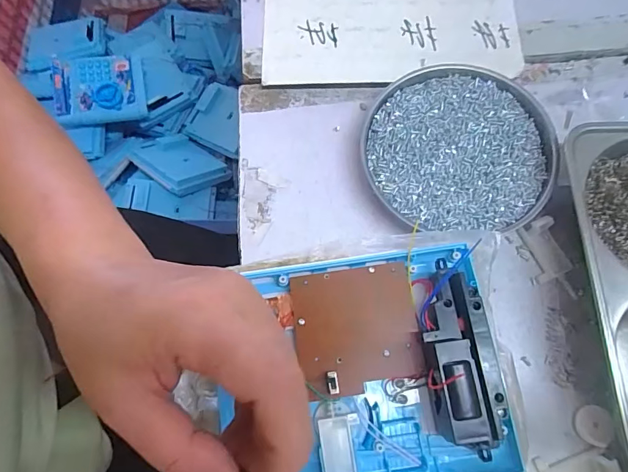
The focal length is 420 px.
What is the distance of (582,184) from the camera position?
0.285 meters

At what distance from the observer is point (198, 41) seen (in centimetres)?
97.8

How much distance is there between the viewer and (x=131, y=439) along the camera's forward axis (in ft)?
0.535

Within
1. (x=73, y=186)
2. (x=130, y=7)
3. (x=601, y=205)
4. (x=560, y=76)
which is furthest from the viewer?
(x=130, y=7)

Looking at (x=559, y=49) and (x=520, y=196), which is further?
(x=559, y=49)

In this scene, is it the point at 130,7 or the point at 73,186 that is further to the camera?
the point at 130,7

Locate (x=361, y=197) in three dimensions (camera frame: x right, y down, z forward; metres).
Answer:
(0.037, -0.030, 0.324)

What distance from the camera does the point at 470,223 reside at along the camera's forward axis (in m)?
0.294

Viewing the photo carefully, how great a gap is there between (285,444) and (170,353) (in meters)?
0.052

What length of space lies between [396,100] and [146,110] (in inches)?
25.88

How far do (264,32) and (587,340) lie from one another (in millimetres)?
341

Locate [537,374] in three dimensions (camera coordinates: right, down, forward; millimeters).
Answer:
(150, 92, 283)

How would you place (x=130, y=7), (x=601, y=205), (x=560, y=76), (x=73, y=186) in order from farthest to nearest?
1. (x=130, y=7)
2. (x=560, y=76)
3. (x=601, y=205)
4. (x=73, y=186)

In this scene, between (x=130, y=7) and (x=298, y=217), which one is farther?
(x=130, y=7)

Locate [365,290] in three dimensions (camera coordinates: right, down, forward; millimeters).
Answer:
(32, 34, 264)

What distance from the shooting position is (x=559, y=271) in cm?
29.6

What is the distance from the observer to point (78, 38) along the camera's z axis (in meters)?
0.902

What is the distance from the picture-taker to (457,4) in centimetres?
36.5

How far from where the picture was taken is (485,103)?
320 millimetres

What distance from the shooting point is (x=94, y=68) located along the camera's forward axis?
2.653 feet

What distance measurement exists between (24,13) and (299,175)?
99.8 centimetres

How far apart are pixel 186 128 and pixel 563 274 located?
30.04 inches

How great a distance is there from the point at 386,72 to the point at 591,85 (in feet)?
0.540
